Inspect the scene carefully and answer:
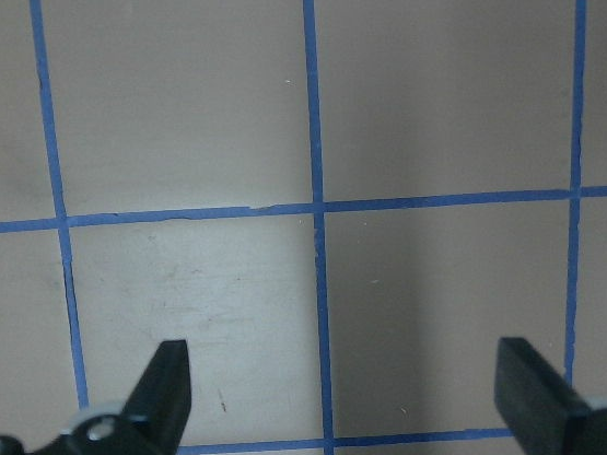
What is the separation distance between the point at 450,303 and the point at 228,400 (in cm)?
24.1

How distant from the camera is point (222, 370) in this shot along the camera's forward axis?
510 millimetres

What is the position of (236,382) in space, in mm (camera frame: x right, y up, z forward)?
(-67, -155, 512)

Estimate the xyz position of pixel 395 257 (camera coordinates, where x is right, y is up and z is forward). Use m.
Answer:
(0.088, -0.029, 0.492)

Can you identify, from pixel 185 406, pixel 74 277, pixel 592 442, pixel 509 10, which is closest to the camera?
pixel 592 442

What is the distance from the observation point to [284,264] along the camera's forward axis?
49.3 centimetres

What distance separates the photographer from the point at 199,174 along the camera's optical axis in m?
0.480

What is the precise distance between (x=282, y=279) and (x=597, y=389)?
33.7 centimetres

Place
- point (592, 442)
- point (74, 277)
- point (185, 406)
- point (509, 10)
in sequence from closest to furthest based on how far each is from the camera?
point (592, 442), point (185, 406), point (509, 10), point (74, 277)

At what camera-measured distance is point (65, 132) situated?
0.473 metres

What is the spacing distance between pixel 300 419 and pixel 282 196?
227mm

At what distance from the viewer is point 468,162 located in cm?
47.8

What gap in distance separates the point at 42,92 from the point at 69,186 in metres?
0.088

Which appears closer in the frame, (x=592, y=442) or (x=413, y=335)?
(x=592, y=442)

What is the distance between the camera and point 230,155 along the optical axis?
477mm

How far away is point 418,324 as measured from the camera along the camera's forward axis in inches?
19.79

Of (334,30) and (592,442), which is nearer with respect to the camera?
(592,442)

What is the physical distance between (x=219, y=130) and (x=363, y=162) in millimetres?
137

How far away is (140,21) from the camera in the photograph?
0.458 m

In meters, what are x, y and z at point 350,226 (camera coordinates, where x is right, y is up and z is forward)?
(0.045, 0.001, 0.488)

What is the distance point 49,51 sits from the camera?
462mm

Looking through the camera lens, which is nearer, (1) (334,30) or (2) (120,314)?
(1) (334,30)

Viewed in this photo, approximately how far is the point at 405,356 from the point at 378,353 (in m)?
0.026
